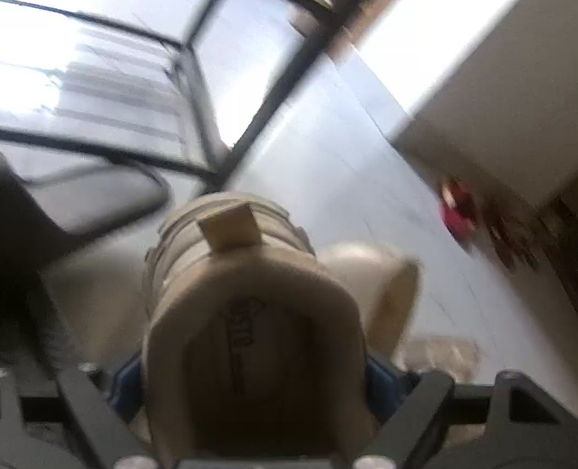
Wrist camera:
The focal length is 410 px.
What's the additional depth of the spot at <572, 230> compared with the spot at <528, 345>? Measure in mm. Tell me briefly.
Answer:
Depth difference is 1102mm.
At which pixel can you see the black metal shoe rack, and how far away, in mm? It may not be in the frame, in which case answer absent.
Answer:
<196, 100>, 486mm
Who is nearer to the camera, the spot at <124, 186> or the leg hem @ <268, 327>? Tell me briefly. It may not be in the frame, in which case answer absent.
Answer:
absent
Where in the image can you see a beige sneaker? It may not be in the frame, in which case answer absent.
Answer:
<245, 318>
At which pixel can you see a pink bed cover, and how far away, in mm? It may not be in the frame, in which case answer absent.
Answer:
absent
